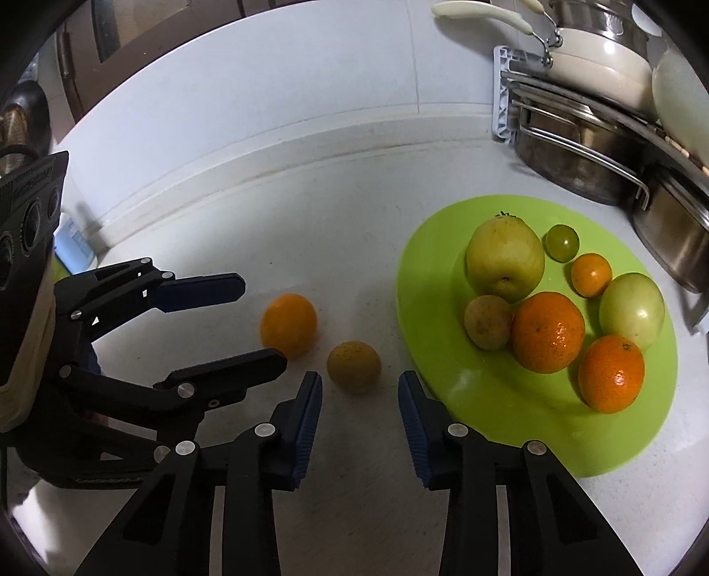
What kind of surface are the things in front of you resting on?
They are resting on a smooth white countertop.
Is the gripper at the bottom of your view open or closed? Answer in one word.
Open
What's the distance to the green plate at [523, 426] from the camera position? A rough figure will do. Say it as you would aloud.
Ninety-nine millimetres.
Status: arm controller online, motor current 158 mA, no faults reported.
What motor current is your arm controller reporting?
My arm controller is reporting a motor current of 158 mA.
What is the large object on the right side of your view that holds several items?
It is a round, bright green plate with fruit on it.
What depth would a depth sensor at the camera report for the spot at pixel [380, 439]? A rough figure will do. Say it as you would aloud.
One hundred twenty millimetres.
